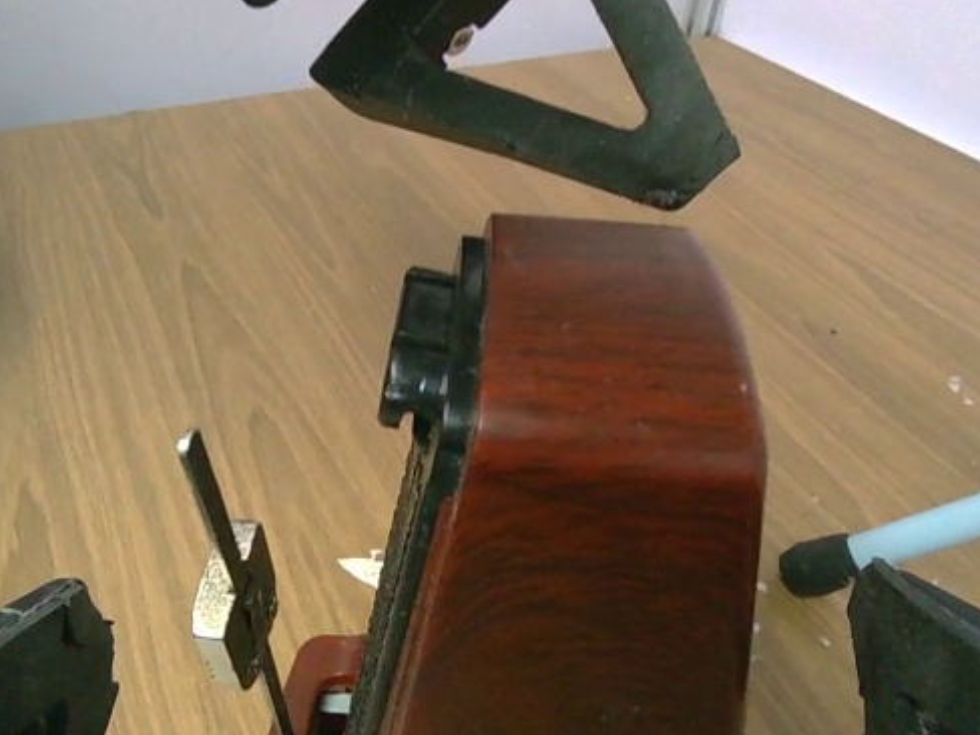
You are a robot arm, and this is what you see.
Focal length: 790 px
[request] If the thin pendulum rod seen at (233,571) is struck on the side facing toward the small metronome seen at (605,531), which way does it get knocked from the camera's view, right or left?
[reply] left
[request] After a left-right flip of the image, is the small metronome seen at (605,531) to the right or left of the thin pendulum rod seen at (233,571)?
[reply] left
